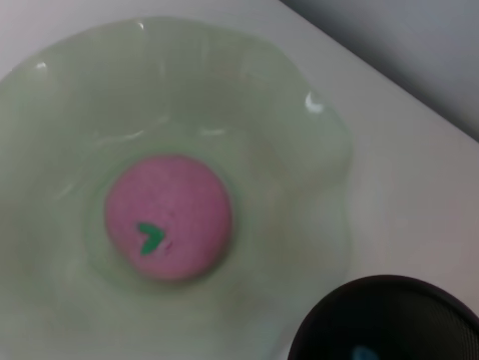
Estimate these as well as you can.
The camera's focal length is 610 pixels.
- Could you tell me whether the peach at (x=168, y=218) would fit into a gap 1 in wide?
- no
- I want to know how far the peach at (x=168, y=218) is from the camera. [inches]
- 11.9 in
